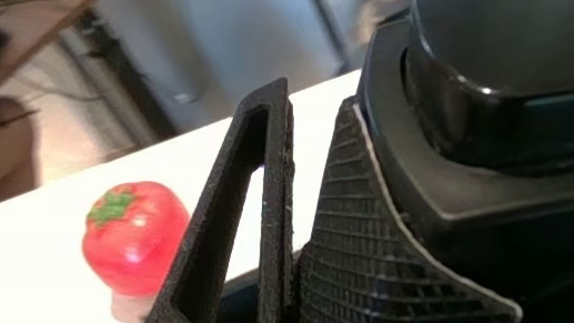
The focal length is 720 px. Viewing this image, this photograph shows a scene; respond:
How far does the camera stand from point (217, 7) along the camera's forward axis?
1861 mm

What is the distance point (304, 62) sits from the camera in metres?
1.982

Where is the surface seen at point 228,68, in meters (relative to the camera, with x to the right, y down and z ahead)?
(-0.162, -0.258, 1.987)

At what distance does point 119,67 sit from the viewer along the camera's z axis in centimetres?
150.5

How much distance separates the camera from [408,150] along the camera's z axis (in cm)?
6.2

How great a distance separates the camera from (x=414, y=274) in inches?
2.32

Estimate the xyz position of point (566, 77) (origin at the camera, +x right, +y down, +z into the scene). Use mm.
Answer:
(21, -6, 54)

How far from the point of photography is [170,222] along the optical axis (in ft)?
1.596

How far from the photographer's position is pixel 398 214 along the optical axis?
0.060 metres

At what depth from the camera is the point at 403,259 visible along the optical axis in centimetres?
5.9

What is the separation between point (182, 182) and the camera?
56.9 centimetres

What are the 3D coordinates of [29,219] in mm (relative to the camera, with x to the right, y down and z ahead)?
(-219, 49, 615)
